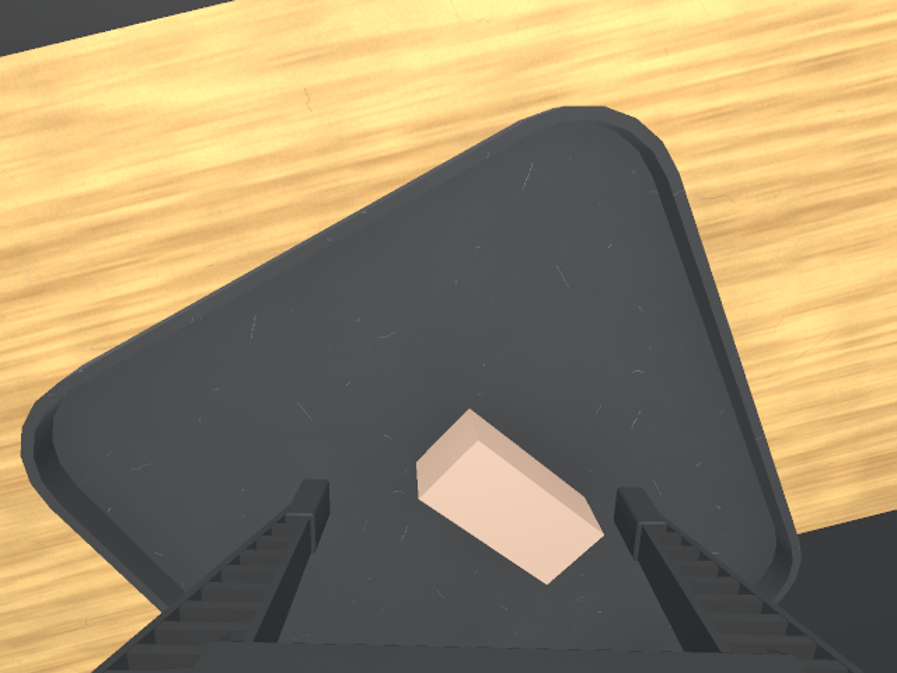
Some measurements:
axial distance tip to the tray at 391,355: 4 cm
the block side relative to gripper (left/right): Right
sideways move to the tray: 3 cm left
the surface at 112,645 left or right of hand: Left
